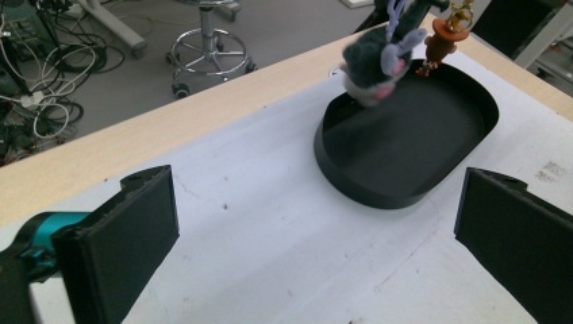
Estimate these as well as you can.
* **point [91, 110] z distance from camera:** 108.0 cm
* **point [235, 107] depth (from camera):** 38.8 cm
* **depth of point [150, 74]:** 123.9 cm
* **point [523, 104] / point [247, 14] distance:** 149.8 cm
* **range point [39, 147] to point [91, 110]:** 21.1 cm
* **point [523, 104] z-depth:** 47.6 cm
